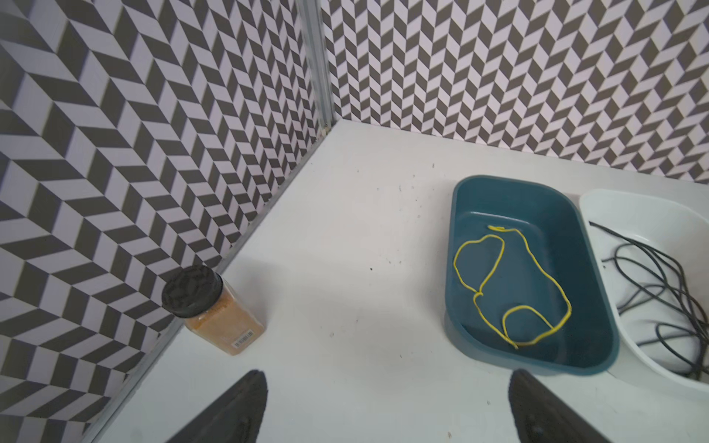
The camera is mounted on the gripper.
**Question:** Work out how far the spot at (660,47) is from the camera's viewpoint. I need it in millimeters.
**Answer:** 377 mm

**Question:** What's the depth of the spot at (330,392) in this frame (millimeters)?
**Answer:** 263 mm

**Question:** Quick one: depth of the spot at (469,428) (millimeters)?
**Answer:** 247 mm

